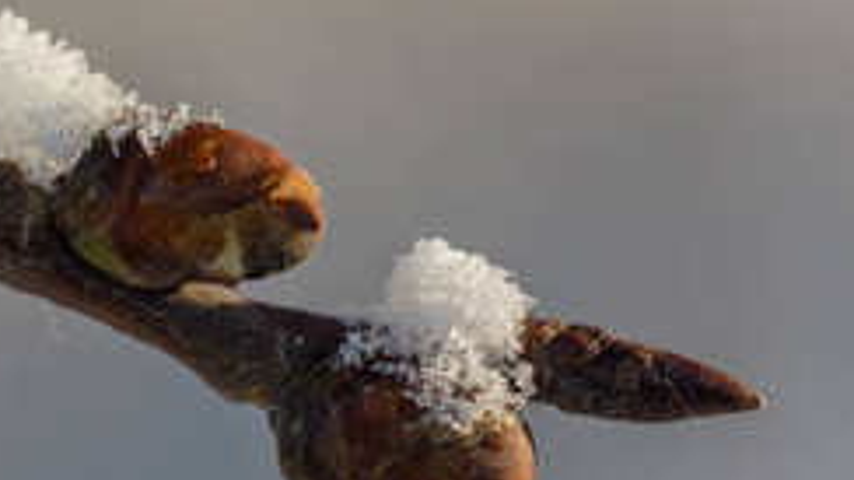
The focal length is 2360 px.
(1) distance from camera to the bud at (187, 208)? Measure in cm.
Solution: approximately 8.7 centimeters
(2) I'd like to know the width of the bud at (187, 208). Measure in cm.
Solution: approximately 0.6 centimeters
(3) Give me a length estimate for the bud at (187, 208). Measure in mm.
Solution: approximately 10 millimeters
